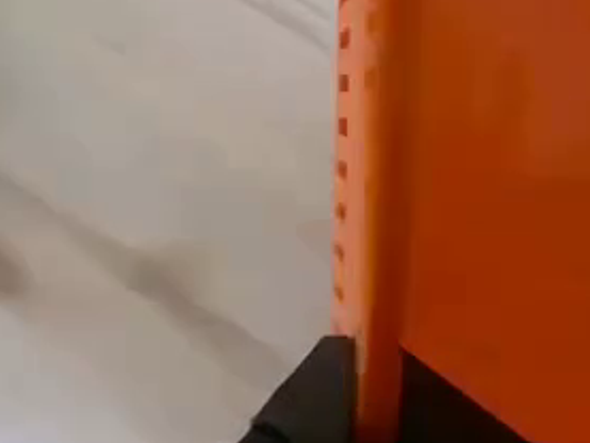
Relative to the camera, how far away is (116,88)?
0.669 feet

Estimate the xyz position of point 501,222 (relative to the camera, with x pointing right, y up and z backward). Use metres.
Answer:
(0.050, 0.000, -0.167)

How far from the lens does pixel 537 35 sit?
16.0 cm

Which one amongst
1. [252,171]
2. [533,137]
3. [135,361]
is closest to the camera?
[533,137]

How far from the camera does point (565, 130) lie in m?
0.162

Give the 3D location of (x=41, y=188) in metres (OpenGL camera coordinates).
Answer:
(-0.079, 0.010, -0.217)

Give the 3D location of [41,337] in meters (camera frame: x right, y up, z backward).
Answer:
(-0.083, -0.038, -0.225)

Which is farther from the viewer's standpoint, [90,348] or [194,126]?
[90,348]

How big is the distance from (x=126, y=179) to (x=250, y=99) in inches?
1.82

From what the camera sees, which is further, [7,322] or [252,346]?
[7,322]

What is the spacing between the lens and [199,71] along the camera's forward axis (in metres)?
0.194

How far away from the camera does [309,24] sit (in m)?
0.182

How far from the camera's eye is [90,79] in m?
0.206

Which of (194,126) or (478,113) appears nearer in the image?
(478,113)

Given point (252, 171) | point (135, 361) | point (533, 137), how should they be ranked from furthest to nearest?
point (135, 361)
point (252, 171)
point (533, 137)

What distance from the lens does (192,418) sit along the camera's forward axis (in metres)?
0.210

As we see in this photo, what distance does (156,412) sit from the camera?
21.4 cm

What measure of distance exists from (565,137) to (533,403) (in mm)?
67

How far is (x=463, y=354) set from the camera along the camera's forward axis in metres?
0.174

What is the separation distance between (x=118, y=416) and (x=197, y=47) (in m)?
0.117

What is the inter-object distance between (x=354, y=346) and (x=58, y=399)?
0.158 meters

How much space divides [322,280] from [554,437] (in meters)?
0.073

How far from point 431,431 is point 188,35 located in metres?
0.149
